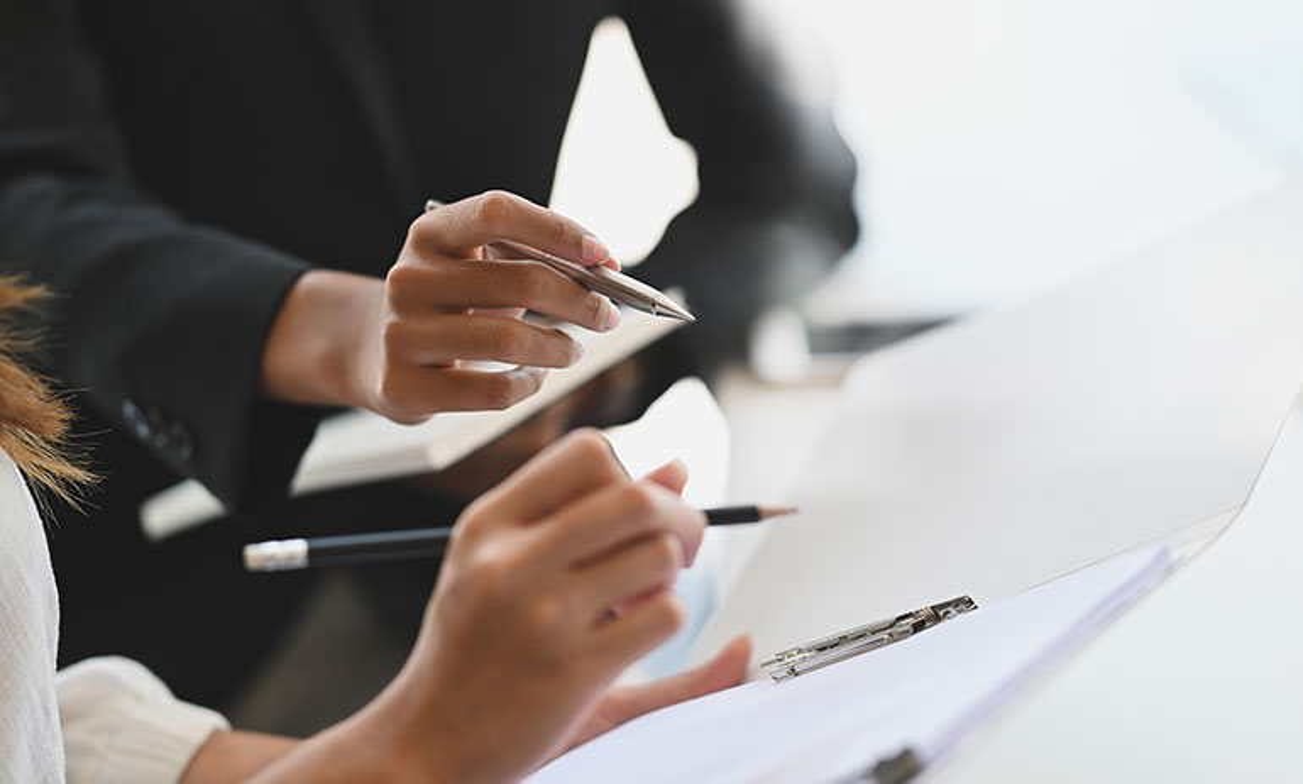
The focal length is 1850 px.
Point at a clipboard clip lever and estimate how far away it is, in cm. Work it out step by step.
Pixel: (862, 639)
Edge pixels: (762, 668), (975, 601)
Apparent size = √((975 - 762)² + (668 - 601)²) = 223 px
Physical size ≈ 6.7 cm
Distance = focal length · physical size / apparent size = 1850 · 6.7 / 223 = 55.6 cm
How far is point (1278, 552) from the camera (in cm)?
81.3
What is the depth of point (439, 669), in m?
0.549
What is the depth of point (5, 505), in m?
0.552
